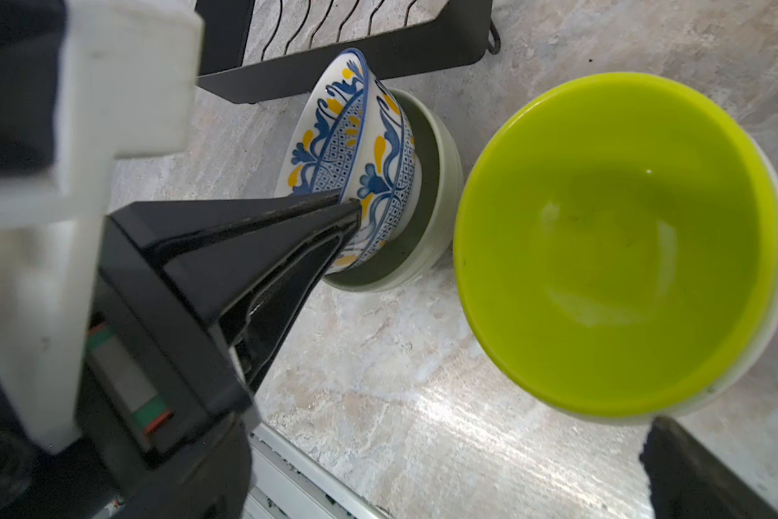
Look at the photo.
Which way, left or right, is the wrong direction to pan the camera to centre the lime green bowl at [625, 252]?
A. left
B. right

A. left

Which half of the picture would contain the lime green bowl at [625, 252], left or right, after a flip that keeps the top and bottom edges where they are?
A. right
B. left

B. left

